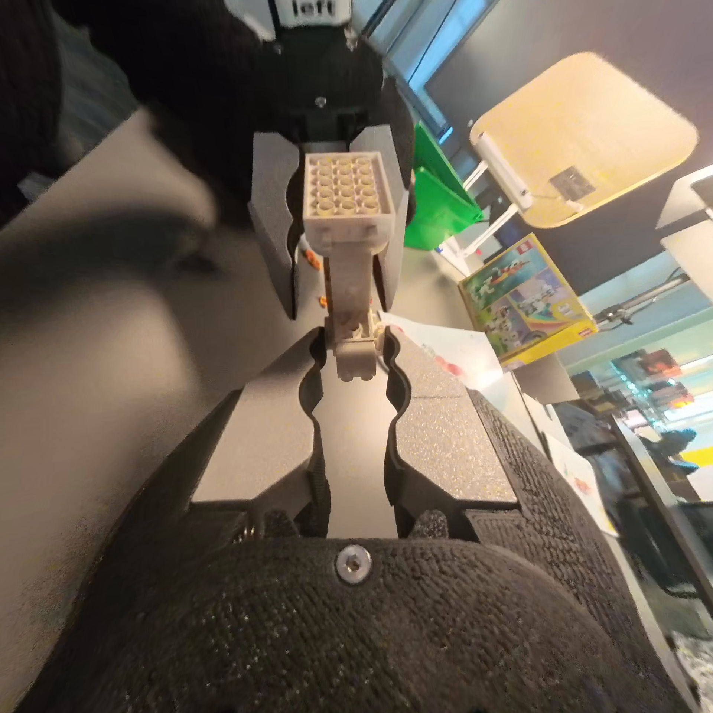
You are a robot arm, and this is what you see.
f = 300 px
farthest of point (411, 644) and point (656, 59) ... point (656, 59)
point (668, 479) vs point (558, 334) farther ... point (668, 479)
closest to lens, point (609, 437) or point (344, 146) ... point (344, 146)
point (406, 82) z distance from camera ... 2294 millimetres
